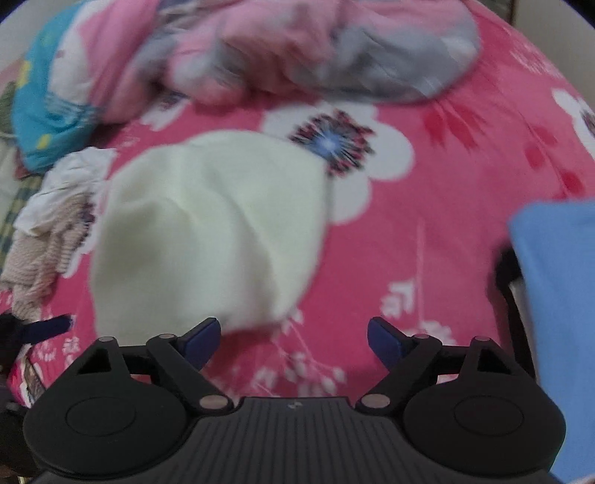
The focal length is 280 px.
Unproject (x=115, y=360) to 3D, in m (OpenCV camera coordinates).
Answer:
(-0.054, 0.031, 0.067)

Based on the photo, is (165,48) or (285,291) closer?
(285,291)

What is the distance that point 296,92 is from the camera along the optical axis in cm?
44.1

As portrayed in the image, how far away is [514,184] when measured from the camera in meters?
0.29

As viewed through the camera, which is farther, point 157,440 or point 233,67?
point 233,67

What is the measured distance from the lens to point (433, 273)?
0.939 feet

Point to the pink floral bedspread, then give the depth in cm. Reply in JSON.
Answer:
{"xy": [428, 231], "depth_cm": 30.5}

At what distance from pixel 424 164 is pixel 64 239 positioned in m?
0.74

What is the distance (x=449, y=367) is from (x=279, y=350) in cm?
24.7

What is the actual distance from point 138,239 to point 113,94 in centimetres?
51.6

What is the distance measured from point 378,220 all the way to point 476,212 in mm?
130

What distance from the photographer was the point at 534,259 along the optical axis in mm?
179

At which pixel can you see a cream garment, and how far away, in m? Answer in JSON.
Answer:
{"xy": [208, 227], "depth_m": 0.269}

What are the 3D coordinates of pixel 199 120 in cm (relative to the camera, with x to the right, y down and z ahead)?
(-20.2, -28.4, 50.4)

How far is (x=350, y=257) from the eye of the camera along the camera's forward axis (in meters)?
0.32

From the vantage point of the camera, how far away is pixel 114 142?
59.7cm

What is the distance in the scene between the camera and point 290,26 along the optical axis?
28.0 centimetres

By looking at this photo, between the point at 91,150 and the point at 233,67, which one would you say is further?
the point at 91,150

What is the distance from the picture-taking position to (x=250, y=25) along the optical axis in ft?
0.91
